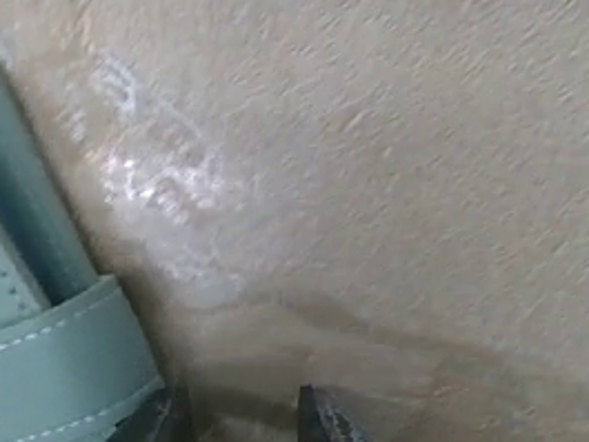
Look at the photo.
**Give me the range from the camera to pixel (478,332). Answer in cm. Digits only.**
13.8

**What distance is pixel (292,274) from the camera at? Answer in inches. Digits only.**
5.6

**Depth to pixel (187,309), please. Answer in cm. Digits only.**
14.9

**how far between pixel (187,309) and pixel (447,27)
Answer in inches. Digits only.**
2.4

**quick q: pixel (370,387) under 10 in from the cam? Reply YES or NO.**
YES

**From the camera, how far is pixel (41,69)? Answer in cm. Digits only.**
14.1

